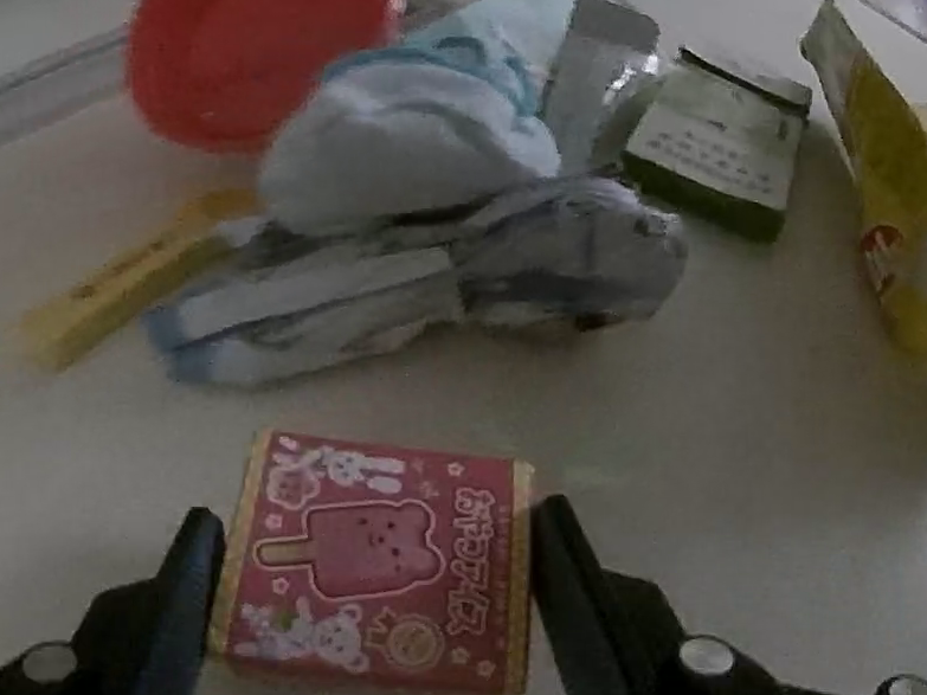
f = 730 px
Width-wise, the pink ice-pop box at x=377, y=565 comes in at 47 mm.
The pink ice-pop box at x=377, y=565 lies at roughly 108 mm from the camera.
